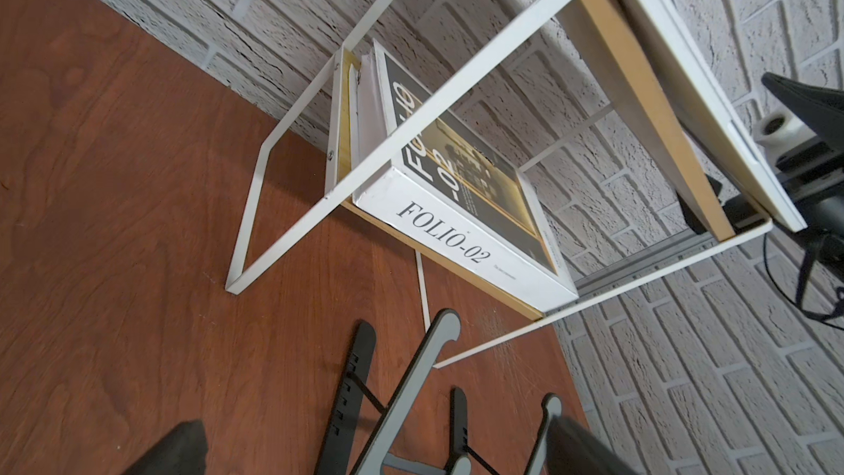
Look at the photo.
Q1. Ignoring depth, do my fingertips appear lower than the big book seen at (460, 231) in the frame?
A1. yes

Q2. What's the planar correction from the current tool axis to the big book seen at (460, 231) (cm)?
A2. right by 6.3 centimeters; down by 4.1 centimeters

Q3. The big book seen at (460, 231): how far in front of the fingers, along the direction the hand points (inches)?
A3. 7.2 inches

